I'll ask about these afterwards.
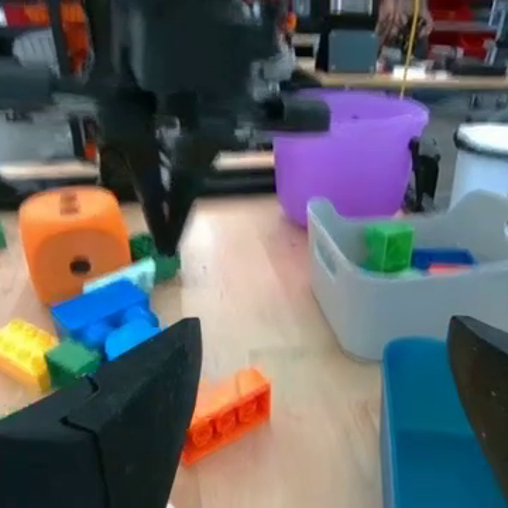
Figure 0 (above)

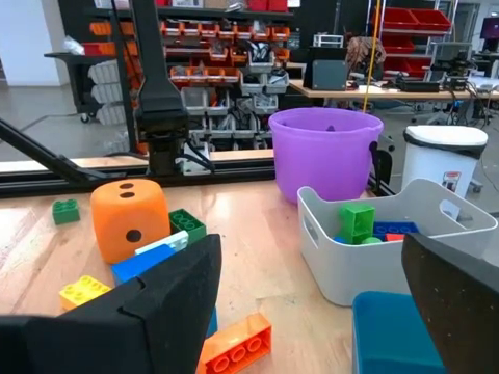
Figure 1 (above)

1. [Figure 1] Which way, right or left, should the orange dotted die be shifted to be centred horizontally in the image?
right
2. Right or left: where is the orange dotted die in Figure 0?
left
